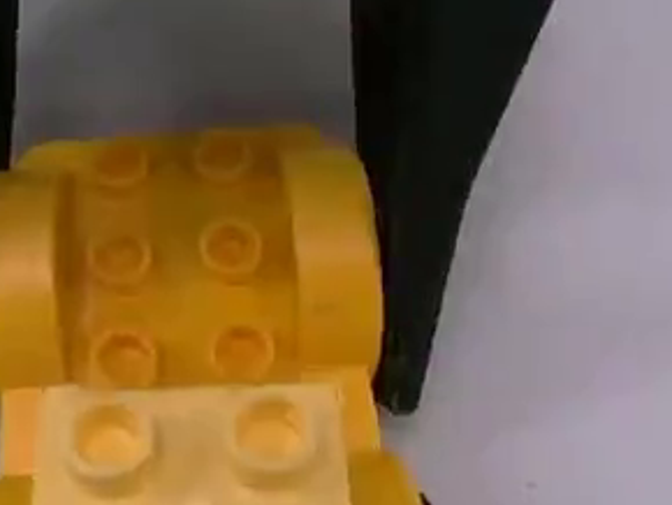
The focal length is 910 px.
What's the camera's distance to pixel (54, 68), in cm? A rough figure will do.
17 centimetres.
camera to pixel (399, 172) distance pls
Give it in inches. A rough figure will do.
5 inches.
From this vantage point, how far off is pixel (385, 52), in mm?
126 millimetres.
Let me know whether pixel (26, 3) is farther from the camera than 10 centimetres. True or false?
True.
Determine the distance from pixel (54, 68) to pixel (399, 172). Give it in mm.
87 millimetres.
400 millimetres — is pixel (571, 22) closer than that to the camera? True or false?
True.
